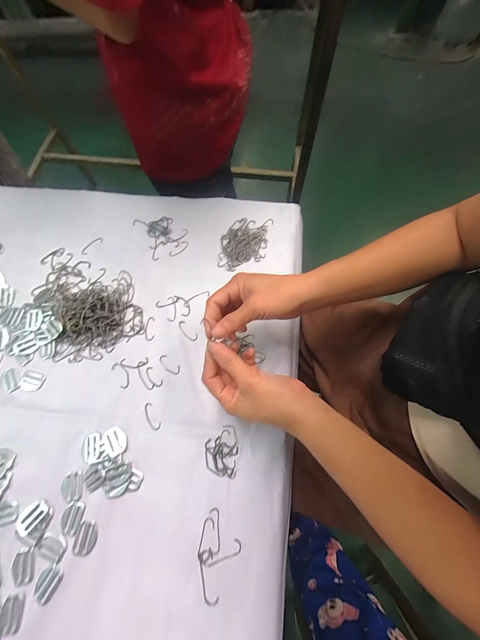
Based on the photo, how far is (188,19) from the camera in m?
0.330

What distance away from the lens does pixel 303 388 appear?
0.264 metres

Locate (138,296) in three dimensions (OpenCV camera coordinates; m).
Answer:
(-0.159, -0.037, 0.403)

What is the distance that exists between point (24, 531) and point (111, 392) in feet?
0.571

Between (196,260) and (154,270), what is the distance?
69 millimetres

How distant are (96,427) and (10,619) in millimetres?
199

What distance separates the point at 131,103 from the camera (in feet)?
1.284

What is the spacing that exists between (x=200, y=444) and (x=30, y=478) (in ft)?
0.714

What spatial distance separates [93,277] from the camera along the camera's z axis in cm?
41.9

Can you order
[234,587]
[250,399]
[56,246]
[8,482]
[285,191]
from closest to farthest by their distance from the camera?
[250,399] → [234,587] → [8,482] → [56,246] → [285,191]

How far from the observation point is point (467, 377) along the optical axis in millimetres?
255

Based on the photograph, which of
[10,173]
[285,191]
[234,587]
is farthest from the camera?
[285,191]

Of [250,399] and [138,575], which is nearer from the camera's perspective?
[250,399]

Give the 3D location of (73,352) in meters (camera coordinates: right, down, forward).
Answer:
(-0.244, 0.048, 0.377)

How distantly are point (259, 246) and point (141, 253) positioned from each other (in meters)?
0.195

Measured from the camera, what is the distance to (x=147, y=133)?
433mm

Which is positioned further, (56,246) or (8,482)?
(56,246)

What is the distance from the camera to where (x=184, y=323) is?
385 mm

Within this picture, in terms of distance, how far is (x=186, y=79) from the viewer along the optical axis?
0.386 m

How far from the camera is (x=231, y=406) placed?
26.4 cm

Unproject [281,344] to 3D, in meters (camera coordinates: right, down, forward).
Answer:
(0.060, 0.036, 0.370)

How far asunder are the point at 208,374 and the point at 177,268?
213mm

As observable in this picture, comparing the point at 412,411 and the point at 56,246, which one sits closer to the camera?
the point at 412,411
